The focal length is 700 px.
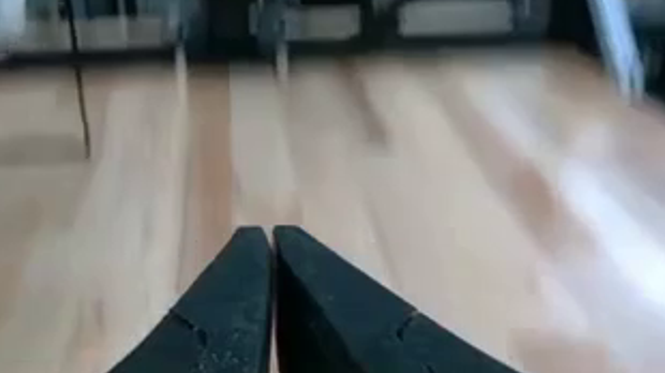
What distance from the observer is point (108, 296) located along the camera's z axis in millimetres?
387

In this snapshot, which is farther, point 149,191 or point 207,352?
point 149,191

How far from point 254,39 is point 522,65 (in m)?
0.284

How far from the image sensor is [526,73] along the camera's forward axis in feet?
2.459

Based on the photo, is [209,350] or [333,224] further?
[333,224]

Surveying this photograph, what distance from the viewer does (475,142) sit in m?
0.591

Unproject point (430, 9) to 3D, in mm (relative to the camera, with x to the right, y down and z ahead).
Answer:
(106, -198, 797)

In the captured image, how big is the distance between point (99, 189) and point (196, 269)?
132 mm

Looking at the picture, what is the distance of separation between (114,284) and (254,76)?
38.0 cm

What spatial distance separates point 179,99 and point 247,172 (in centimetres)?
17.4

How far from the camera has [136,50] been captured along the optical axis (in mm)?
777

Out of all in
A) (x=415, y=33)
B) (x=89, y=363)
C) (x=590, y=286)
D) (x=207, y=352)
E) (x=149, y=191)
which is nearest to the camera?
(x=207, y=352)

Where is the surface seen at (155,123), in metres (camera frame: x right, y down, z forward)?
(-0.161, -0.057, 0.615)

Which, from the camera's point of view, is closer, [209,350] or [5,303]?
[209,350]

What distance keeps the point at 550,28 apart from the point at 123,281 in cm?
58.0

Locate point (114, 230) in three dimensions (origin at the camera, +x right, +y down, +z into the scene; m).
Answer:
(-0.146, 0.030, 0.451)

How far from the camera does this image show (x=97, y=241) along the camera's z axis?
43.9cm

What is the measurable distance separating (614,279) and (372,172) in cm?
17.9

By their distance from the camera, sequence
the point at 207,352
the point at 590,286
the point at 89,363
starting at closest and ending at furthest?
the point at 207,352 < the point at 89,363 < the point at 590,286

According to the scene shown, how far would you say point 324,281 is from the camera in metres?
0.086

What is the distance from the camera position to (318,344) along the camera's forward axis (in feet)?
0.263

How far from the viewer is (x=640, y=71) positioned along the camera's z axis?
71.1cm

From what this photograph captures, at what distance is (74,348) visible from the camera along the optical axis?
1.138ft
